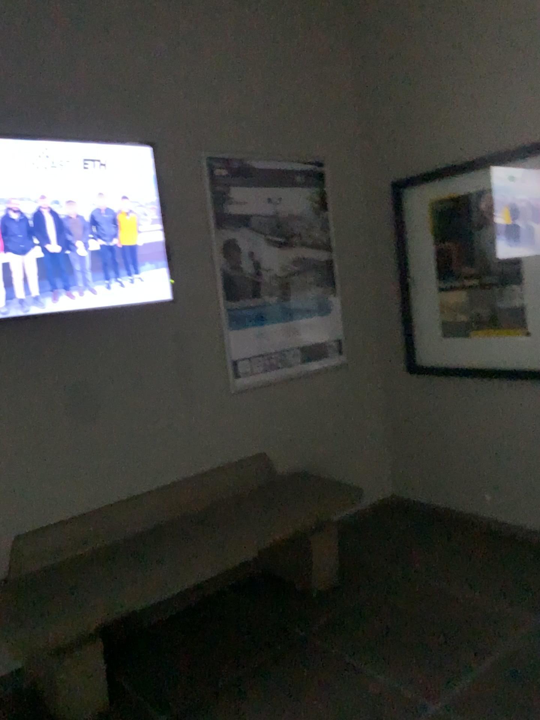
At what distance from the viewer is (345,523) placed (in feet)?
11.9

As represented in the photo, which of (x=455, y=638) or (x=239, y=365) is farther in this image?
(x=239, y=365)

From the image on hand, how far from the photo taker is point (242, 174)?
315 centimetres

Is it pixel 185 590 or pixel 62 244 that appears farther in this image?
pixel 185 590

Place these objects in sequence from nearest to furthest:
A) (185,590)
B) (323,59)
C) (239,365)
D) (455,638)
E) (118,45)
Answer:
(455,638) < (118,45) < (185,590) < (239,365) < (323,59)

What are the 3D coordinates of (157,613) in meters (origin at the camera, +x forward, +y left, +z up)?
(2.82, 0.52, -1.22)

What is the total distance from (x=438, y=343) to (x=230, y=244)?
51.8 inches

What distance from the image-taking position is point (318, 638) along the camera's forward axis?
252 cm

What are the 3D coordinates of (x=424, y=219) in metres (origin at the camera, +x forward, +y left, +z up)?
(3.38, -0.88, 0.75)

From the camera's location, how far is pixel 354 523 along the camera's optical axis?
362 cm

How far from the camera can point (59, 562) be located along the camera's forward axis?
2.46 metres

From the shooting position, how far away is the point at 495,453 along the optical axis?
3260 mm

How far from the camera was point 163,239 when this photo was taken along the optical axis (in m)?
2.82

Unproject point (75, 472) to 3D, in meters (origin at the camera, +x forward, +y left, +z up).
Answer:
(2.60, 0.84, -0.52)

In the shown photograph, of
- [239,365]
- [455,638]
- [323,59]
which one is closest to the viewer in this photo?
[455,638]

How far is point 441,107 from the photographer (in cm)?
319

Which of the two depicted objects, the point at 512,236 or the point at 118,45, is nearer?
the point at 118,45

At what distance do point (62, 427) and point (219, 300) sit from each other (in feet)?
3.25

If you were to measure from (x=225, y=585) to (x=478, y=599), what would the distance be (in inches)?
47.3

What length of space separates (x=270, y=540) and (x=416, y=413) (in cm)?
146

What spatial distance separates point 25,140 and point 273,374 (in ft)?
5.39

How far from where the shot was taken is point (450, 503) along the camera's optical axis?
140 inches

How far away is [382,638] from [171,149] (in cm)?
237
